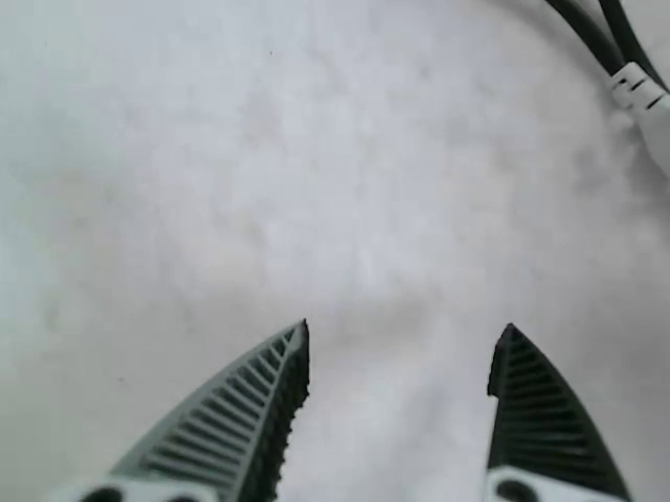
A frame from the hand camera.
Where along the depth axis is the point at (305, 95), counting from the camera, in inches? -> 6.3 in.
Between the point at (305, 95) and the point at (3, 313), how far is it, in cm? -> 14.0 cm.
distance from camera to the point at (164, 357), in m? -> 0.168 m.
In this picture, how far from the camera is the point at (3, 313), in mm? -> 179 mm.
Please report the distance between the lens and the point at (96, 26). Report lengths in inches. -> 6.9 in.
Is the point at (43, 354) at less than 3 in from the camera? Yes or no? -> No.
